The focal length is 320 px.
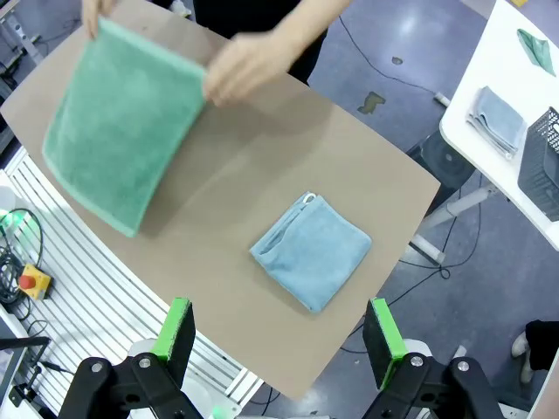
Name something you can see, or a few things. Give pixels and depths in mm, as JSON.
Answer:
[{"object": "green towel", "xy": [118, 131], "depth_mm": 520}]

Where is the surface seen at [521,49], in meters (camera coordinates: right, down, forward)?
(1.025, -0.709, 0.922)

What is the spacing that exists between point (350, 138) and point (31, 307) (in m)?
0.985

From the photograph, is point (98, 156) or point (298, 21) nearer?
point (298, 21)

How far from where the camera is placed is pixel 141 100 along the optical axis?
0.507 meters

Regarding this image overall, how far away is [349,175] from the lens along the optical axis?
2.265ft

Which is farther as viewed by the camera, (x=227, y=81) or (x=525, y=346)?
(x=525, y=346)

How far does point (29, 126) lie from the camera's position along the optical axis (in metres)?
0.673

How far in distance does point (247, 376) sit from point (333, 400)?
907 mm

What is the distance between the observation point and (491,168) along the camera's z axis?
74.1cm

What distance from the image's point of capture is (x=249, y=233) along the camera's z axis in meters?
0.640

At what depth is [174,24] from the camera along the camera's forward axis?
2.591ft

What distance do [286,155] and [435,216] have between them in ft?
2.722

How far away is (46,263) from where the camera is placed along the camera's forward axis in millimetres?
715

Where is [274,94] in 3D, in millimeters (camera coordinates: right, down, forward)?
(-14, -295, 734)

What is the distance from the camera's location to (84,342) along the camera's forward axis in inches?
26.45

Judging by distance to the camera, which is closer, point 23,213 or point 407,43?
point 23,213

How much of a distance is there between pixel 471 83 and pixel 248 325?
0.951 m
